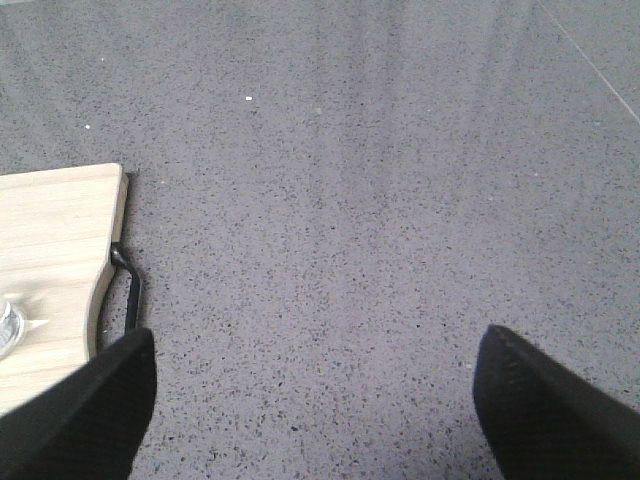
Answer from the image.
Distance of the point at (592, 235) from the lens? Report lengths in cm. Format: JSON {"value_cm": 37.6}
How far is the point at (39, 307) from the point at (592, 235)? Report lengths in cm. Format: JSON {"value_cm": 40.0}
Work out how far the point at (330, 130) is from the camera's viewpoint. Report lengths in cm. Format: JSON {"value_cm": 45.6}
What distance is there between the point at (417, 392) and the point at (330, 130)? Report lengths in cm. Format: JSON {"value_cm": 25.0}
